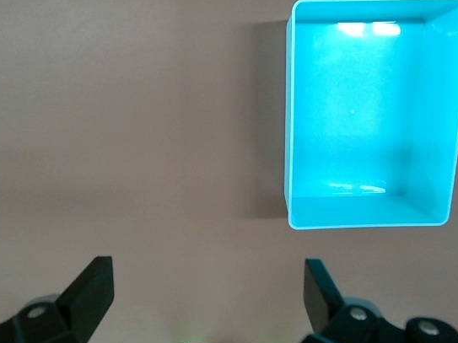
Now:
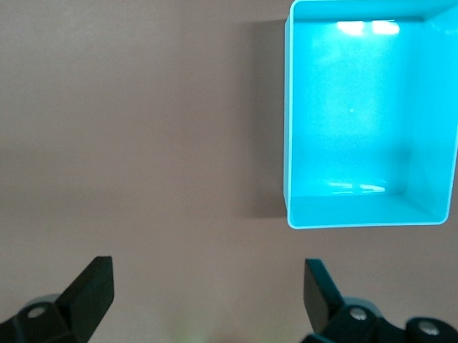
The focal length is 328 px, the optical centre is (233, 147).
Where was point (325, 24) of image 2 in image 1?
[327, 25]
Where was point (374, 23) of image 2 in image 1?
[374, 24]
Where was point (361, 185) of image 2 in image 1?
[361, 186]
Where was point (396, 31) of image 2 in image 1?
[397, 32]
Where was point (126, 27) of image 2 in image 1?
[128, 27]
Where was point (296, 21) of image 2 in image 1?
[298, 22]
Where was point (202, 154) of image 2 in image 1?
[203, 154]
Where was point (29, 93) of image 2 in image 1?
[31, 93]
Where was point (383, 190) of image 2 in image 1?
[383, 190]
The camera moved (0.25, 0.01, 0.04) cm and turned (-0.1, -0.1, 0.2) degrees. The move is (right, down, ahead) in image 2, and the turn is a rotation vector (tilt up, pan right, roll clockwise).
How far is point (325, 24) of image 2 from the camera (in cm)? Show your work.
Same point in image 1: (327, 25)
Lens distortion: small
Without the rotation = (327, 25) rotated by (0.1, 0.1, -0.2) degrees = (327, 24)
Shift in x = 327 - 325 = 2 px, too small to triangulate
Estimated depth ≈ 51.7 cm
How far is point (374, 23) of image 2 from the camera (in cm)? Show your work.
Same point in image 1: (374, 24)
Lens distortion: small
Without the rotation = (374, 24) rotated by (0.1, 0.1, -0.2) degrees = (374, 23)
Shift in x = 374 - 374 = 0 px, too small to triangulate
Estimated depth ≈ 51.7 cm
